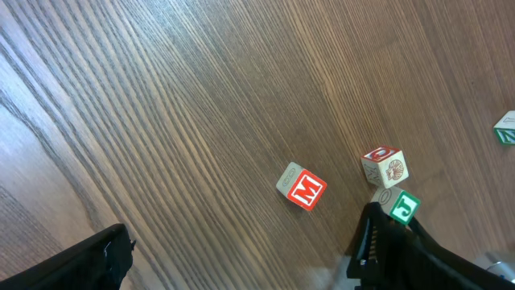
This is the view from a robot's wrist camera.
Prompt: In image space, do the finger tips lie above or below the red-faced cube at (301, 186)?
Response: The finger tips appear below the red-faced cube at (301, 186) in the frame.

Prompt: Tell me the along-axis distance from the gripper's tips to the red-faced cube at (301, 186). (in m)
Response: 0.123 metres.

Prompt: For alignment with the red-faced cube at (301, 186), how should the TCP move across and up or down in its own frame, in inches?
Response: The gripper should go 1.5 inches right and 2.5 inches down.

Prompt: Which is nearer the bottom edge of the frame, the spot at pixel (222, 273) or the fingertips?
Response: The spot at pixel (222, 273) is nearer the bottom of the frame than the fingertips.

